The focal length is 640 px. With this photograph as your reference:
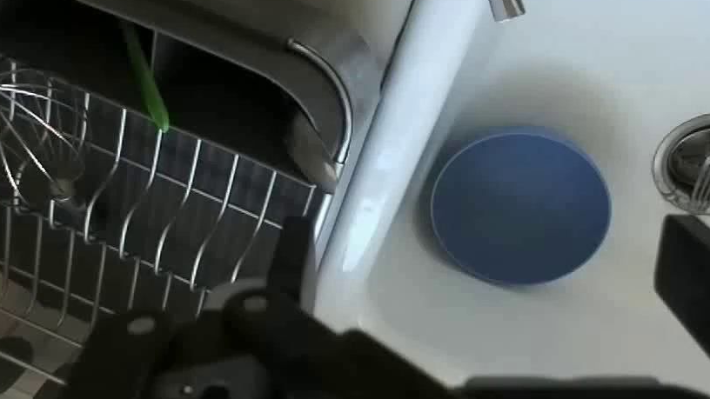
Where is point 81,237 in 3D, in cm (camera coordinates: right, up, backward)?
(-22.2, -3.1, -52.5)

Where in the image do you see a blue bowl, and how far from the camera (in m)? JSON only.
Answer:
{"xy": [520, 209], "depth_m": 0.619}

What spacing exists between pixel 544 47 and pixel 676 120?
0.496 ft

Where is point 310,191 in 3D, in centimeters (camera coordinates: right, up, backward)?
(-3.2, 0.6, -45.3)

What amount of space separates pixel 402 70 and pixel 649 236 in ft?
1.252

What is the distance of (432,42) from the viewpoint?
1.362 ft

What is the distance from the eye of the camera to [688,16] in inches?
21.17

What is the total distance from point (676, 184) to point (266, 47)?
1.590 feet

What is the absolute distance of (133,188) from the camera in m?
0.493

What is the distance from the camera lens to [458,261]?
0.640m

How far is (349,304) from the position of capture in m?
0.546

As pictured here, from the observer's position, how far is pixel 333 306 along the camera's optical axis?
549 mm

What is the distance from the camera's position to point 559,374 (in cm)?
64.7

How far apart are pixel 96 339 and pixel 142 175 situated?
402 mm

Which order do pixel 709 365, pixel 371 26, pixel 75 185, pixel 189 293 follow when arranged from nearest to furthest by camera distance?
pixel 371 26
pixel 75 185
pixel 189 293
pixel 709 365

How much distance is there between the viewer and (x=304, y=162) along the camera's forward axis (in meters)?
0.325

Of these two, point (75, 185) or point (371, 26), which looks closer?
point (371, 26)

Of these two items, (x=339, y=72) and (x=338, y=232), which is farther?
(x=338, y=232)
